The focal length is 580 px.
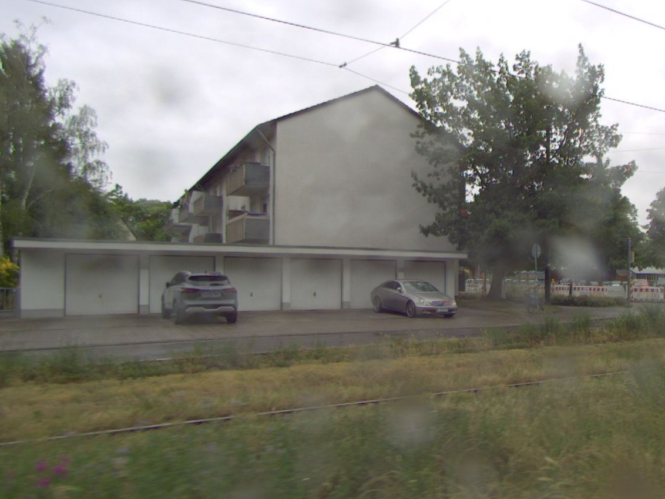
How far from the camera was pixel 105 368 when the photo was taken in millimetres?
9550

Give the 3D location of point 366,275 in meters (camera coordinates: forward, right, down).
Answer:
(26.34, 1.60, 1.16)

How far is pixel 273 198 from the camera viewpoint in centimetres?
3077

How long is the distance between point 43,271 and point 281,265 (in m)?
8.34

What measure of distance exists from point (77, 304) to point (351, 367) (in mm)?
15888

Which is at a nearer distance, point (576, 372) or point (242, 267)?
point (576, 372)

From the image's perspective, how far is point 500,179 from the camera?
1177 inches

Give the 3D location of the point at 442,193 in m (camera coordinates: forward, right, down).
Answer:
(34.50, 6.67, -3.29)

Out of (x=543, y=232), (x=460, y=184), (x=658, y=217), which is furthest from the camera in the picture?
(x=658, y=217)

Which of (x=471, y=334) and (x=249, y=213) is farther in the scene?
(x=249, y=213)

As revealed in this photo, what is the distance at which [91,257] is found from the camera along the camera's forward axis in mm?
22519

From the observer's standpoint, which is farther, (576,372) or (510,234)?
(510,234)

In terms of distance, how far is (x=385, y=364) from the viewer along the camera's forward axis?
31.9ft

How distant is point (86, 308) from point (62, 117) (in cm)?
1772

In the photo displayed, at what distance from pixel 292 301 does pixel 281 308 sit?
94 cm

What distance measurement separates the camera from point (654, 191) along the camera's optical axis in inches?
1686

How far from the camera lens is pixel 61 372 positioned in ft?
30.6

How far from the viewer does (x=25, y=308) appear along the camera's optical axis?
2153 centimetres

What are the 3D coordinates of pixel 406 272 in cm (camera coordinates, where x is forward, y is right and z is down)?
(2708, 354, 103)

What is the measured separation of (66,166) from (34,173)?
297 cm

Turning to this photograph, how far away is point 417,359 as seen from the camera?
395 inches

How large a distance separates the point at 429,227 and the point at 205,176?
83.1 feet

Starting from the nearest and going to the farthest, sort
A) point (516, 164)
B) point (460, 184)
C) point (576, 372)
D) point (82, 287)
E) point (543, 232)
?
point (576, 372), point (82, 287), point (543, 232), point (516, 164), point (460, 184)
